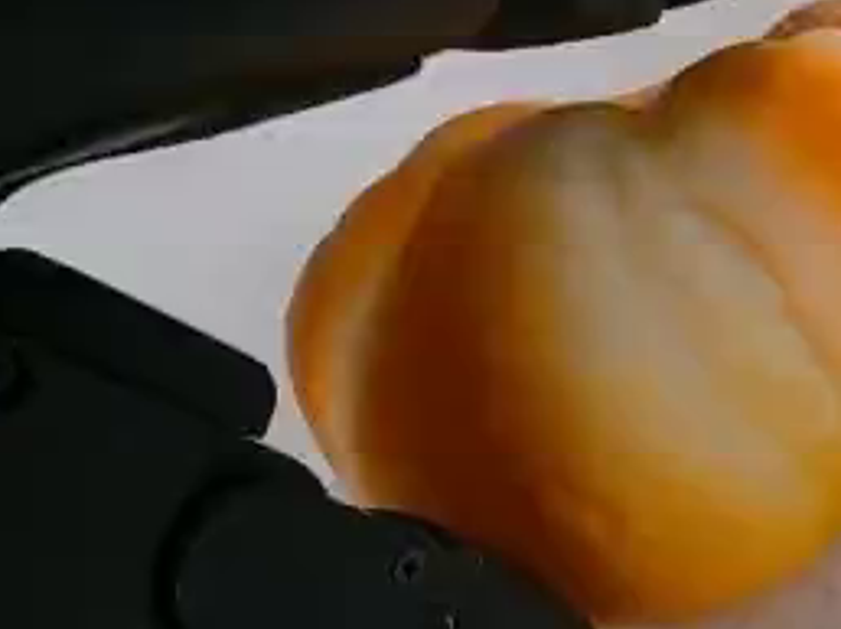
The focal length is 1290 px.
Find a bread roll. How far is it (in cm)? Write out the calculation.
Pixel: (712, 330)
Endpoints: (645, 90), (801, 570)
Apparent size = sqrt((801 - 645)^2 + (570 - 90)^2) = 505 px
True size ≈ 5.8 cm
Depth = focal length * true size / apparent size = 1290 * 5.8 / 505 = 14.8 cm
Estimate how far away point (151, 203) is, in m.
0.345
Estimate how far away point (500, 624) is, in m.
0.122
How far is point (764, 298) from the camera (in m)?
0.139
